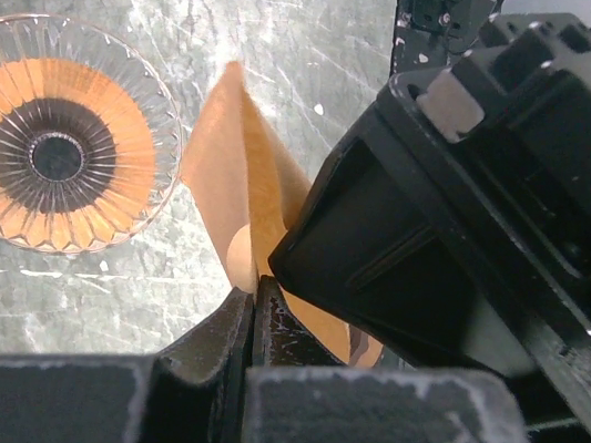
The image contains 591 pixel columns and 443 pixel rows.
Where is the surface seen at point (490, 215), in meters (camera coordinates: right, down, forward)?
(0.029, -0.001, 0.066)

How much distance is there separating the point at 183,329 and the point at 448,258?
0.341m

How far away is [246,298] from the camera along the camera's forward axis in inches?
4.86

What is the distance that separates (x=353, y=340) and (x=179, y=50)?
311mm

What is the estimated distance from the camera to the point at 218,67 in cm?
38.9

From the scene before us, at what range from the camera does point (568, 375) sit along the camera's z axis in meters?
0.066

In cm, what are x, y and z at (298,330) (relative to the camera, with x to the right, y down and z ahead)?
(0.1, 2.4, 9.5)

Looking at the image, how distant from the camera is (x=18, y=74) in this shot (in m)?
0.193

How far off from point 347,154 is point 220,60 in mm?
341

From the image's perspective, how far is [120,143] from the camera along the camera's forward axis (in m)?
0.230

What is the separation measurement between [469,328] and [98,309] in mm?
344

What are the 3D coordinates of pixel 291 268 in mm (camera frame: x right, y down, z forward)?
(-1, 15, 136)

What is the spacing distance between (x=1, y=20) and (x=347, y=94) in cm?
32.1

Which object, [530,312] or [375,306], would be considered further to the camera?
[375,306]

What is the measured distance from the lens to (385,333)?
11.3cm

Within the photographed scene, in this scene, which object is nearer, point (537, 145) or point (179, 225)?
point (537, 145)

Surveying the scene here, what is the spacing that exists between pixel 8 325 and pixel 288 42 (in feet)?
1.139

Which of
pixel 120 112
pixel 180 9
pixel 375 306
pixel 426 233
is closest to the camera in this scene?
pixel 426 233

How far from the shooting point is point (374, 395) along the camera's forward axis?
3.2 centimetres

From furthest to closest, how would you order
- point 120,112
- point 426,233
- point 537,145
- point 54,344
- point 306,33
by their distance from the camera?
point 306,33 → point 54,344 → point 120,112 → point 426,233 → point 537,145

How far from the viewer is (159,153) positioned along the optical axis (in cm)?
23.6

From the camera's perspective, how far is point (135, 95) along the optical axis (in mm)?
224
